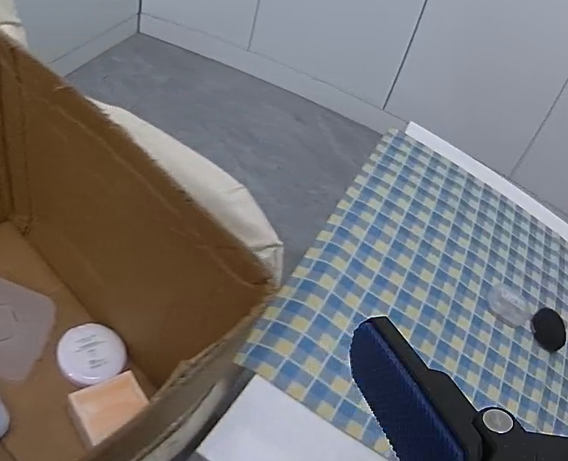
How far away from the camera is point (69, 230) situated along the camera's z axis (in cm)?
35.2

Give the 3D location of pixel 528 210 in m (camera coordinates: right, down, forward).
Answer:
(0.367, -0.020, 0.620)

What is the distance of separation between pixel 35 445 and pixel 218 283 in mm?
211

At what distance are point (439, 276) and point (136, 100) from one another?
1.06m

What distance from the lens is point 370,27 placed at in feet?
4.06

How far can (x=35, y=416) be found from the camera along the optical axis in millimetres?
307

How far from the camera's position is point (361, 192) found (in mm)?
534

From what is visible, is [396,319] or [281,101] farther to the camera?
[281,101]

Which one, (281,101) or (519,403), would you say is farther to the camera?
(281,101)

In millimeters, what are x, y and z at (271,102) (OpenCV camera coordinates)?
(-29, -396, 1413)

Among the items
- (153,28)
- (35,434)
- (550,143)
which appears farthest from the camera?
(153,28)

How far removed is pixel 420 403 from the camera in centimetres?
8.6

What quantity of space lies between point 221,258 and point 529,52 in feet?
4.09

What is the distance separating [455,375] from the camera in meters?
0.41

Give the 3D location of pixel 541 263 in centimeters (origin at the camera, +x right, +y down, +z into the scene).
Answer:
(34.9, 5.0, 55.2)

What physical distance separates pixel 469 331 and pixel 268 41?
118.7cm

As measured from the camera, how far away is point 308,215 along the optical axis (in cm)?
115.3

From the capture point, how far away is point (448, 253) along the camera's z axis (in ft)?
1.67

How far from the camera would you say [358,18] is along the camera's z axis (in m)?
1.24

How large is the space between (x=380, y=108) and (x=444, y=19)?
358 mm

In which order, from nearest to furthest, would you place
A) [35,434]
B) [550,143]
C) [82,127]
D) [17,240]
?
[82,127] → [35,434] → [17,240] → [550,143]

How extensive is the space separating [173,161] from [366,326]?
11.75 inches

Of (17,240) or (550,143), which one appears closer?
(17,240)
